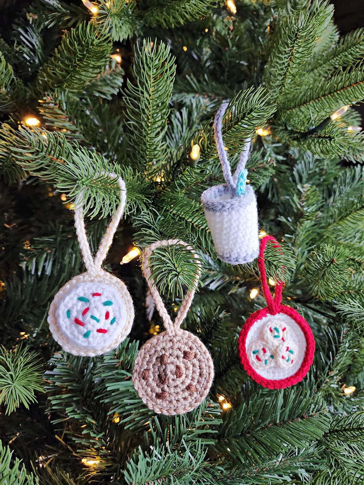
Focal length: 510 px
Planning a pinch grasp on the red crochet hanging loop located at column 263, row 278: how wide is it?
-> 22 millimeters
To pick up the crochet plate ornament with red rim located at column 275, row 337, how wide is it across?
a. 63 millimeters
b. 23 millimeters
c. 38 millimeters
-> a. 63 millimeters
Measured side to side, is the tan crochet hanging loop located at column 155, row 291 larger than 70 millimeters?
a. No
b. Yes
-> a. No
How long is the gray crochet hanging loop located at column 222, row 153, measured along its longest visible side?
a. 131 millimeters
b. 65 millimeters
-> b. 65 millimeters
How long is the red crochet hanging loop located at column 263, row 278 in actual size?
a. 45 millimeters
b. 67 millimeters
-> b. 67 millimeters
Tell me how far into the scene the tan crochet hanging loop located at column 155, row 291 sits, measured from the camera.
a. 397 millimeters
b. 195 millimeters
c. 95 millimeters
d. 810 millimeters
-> a. 397 millimeters
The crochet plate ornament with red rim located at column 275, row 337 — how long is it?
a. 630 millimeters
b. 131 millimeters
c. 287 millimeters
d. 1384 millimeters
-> b. 131 millimeters
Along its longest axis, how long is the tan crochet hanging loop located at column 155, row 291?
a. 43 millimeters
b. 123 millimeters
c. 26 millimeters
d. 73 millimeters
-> d. 73 millimeters
